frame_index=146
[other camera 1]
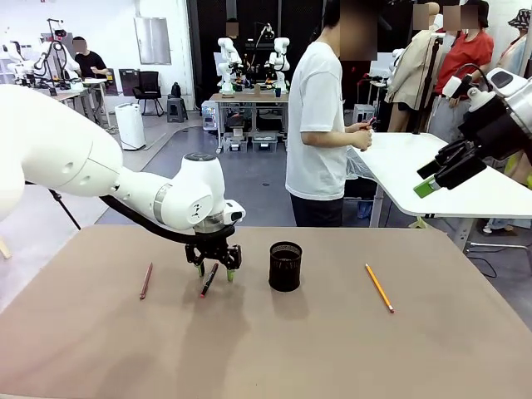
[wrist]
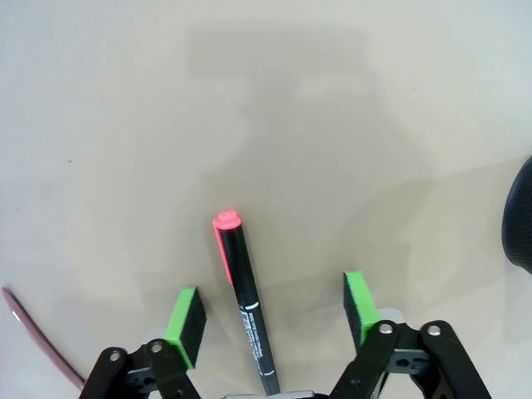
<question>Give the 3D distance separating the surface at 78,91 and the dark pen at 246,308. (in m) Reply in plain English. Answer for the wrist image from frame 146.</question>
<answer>Going straight from the surface at 78,91 to the dark pen at 246,308 covers 0.137 m.</answer>
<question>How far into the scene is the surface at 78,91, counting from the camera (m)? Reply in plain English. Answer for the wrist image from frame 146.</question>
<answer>From where the picture was taken, the surface at 78,91 is about 0.121 m away.</answer>
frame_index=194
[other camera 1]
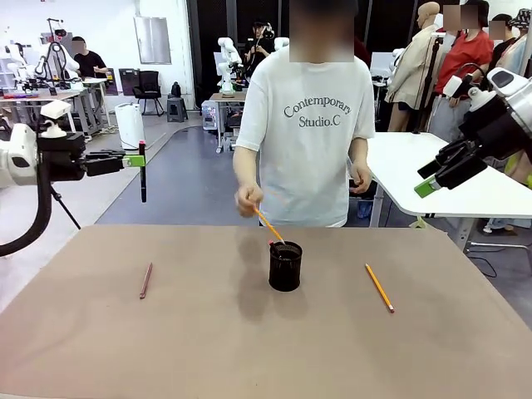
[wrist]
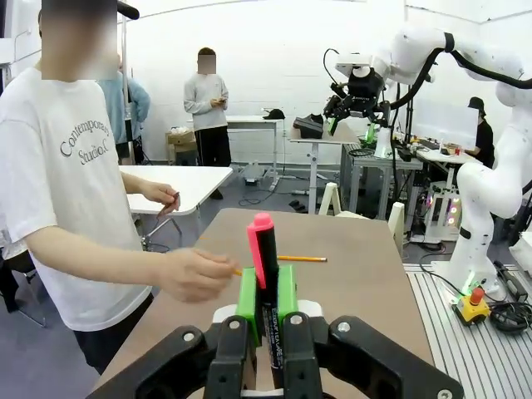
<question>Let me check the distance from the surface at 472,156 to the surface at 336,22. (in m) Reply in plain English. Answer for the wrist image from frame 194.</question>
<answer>The distance separating the surface at 472,156 and the surface at 336,22 is roughly 2.574 m.</answer>
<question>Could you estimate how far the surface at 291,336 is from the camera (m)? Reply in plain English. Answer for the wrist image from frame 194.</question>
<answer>Relative to the camera, the surface at 291,336 sits at a depth of 0.098 m.</answer>
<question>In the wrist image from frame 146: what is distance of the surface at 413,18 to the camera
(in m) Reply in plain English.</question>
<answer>Along the camera's viewing axis, the surface at 413,18 is 0.109 m out.</answer>
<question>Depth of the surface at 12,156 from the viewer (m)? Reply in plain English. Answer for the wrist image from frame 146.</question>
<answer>The scene depth at the surface at 12,156 is 0.130 m.</answer>
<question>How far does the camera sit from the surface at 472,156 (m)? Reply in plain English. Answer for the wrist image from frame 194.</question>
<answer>Relative to the camera, the surface at 472,156 sits at a depth of 2.456 m.</answer>
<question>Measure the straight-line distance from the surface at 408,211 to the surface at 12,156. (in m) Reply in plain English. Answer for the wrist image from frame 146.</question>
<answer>Straight-line distance, the surface at 408,211 to the surface at 12,156: 0.222 m.</answer>
